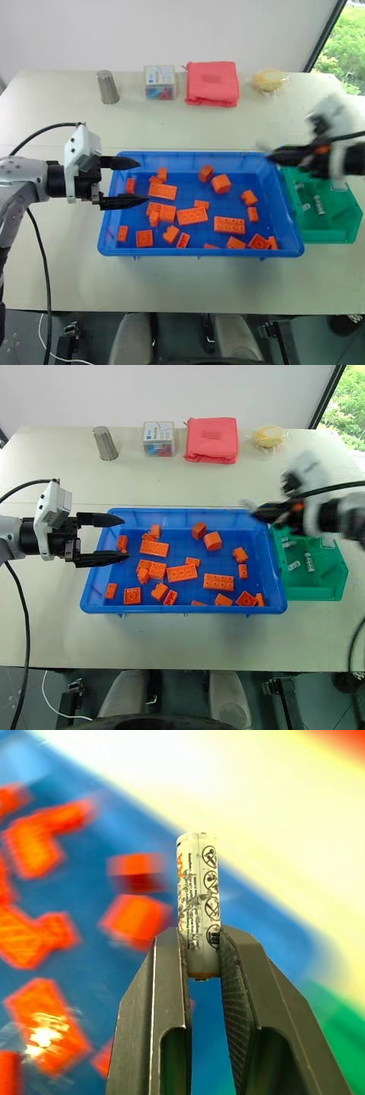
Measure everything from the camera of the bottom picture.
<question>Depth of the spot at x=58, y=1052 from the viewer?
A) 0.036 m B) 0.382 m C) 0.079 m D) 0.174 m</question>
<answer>D) 0.174 m</answer>
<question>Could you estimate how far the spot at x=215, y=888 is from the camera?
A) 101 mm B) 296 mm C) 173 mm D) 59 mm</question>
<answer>A) 101 mm</answer>
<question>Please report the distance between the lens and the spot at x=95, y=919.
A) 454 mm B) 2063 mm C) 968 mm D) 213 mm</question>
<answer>D) 213 mm</answer>
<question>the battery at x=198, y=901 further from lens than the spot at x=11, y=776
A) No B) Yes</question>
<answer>A) No</answer>
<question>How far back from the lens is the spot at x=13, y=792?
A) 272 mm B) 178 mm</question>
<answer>A) 272 mm</answer>
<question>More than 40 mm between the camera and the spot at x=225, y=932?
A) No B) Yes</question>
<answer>B) Yes</answer>
